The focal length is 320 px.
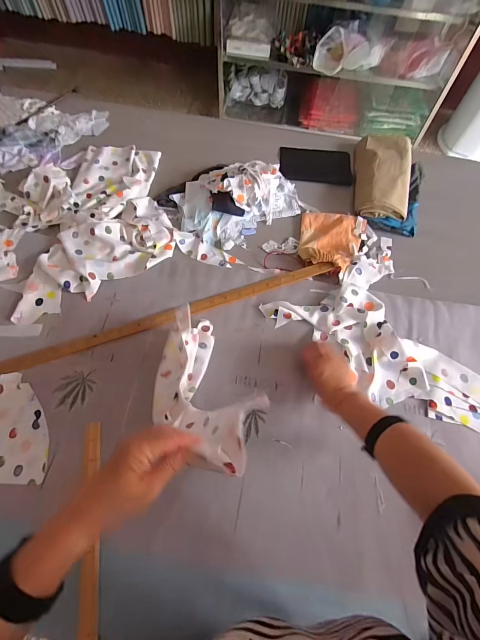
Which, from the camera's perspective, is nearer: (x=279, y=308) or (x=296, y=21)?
(x=279, y=308)

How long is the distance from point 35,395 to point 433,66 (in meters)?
2.640

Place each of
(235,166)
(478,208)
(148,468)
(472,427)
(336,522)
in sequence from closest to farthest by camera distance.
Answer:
(148,468) → (336,522) → (472,427) → (235,166) → (478,208)

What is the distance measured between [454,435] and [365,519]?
0.241m

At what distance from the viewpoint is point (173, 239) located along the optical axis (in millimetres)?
788

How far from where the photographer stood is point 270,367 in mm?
656

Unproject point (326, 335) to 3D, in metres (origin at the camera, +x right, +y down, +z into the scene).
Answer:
(0.183, 0.033, 0.681)

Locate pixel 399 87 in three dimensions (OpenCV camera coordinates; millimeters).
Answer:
(1007, -1466, 2024)

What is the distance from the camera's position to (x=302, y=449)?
23.37 inches

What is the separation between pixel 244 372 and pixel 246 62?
2.360 meters

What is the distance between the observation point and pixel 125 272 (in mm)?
738

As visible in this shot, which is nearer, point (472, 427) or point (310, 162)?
point (472, 427)

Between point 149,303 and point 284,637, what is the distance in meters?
0.587

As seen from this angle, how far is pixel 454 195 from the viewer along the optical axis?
1.097m

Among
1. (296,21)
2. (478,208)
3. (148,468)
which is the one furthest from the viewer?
(296,21)

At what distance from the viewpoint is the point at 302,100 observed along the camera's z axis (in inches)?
86.66

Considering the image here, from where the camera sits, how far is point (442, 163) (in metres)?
1.141

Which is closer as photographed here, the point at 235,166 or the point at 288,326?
the point at 288,326

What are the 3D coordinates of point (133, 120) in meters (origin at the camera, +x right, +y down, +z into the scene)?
(-0.349, -0.655, 1.052)

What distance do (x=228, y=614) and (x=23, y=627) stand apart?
0.302 metres

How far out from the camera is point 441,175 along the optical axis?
114.6 centimetres

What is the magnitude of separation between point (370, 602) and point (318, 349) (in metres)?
0.396

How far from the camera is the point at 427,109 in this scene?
2.061m
